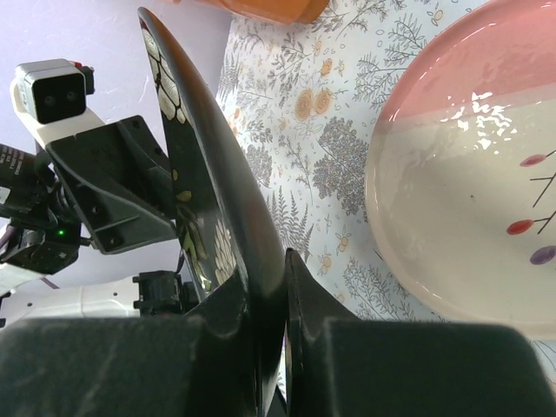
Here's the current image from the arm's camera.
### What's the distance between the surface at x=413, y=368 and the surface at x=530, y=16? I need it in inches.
9.9

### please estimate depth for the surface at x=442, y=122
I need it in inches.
10.0

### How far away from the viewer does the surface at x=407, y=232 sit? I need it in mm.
278

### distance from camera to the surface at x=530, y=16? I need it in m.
0.199

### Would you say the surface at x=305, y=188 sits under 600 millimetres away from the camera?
Yep.

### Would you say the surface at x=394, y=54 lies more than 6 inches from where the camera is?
Yep.

